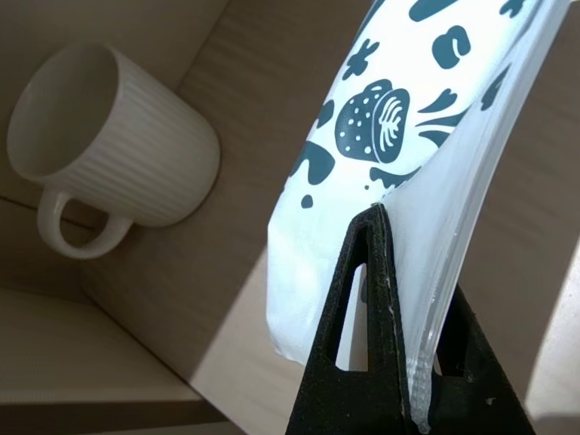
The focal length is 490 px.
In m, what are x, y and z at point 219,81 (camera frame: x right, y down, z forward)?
(-0.052, -0.102, 0.383)

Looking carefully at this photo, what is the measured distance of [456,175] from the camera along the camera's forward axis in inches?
3.92

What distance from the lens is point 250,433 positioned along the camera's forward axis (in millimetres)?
276

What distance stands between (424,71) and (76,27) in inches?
10.23

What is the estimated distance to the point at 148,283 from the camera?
13.65 inches

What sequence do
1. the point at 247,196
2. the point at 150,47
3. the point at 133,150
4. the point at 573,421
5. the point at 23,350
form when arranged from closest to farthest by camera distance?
the point at 573,421 → the point at 23,350 → the point at 133,150 → the point at 247,196 → the point at 150,47

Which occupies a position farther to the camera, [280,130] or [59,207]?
[280,130]

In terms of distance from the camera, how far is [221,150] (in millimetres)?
357

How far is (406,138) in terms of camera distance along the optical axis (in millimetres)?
161

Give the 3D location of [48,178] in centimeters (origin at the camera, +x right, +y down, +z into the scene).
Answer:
(-12.8, -2.0, 27.9)

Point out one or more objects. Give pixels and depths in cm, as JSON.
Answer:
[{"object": "printed bag", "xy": [404, 113], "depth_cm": 16.3}]

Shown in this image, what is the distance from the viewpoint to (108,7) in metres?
0.34

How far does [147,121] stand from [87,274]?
0.15 meters

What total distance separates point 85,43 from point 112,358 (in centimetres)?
18.4

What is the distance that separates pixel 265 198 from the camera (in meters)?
0.32

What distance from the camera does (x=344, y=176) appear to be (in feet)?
0.57

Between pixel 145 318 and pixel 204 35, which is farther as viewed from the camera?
pixel 204 35

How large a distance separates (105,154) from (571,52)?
0.850 feet
